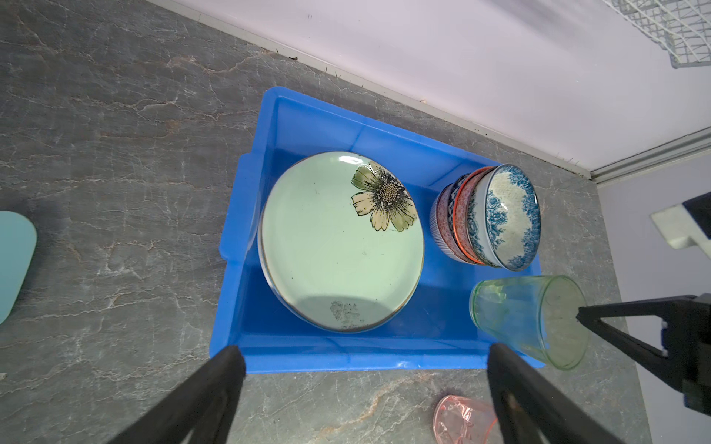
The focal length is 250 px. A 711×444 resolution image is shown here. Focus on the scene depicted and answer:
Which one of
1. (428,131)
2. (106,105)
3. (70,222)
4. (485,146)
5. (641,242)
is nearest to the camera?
(70,222)

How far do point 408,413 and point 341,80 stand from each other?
46.5 cm

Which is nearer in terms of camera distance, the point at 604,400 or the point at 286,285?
the point at 286,285

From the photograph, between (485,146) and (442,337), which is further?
(485,146)

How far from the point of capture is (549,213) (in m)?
0.536

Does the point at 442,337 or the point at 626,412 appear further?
the point at 626,412

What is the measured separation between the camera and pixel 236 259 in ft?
0.663

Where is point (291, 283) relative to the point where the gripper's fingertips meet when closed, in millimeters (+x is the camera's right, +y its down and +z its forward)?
(-71, 13, 166)

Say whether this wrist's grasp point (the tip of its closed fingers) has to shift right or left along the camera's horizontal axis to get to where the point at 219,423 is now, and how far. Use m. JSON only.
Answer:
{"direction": "left", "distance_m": 0.046}

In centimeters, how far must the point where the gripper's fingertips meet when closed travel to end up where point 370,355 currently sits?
14.3

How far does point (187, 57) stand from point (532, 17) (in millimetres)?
476

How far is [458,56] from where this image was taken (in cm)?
41.3

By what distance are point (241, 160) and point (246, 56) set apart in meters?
0.225

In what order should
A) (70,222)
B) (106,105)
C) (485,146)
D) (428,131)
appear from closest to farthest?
(70,222) < (106,105) < (428,131) < (485,146)

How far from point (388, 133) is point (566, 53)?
34.4cm

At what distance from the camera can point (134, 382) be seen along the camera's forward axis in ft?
0.767

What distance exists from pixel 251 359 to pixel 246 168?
0.147m

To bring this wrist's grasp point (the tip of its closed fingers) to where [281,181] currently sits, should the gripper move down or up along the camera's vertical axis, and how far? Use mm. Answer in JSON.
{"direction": "up", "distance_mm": 89}

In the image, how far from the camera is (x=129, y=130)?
28.3 centimetres

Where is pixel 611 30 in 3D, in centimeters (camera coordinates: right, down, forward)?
(36.4, -25.5, 36.1)

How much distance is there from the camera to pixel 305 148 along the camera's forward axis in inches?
12.93

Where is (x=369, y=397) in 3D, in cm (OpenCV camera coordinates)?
(1.0, 20.6, 30.7)

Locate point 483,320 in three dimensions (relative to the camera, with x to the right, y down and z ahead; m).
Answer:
(0.150, 0.117, 0.306)

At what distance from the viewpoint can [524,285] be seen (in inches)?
10.46

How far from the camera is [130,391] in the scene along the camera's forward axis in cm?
23.1

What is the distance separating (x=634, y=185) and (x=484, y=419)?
63.7 centimetres

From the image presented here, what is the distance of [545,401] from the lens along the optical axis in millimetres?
67
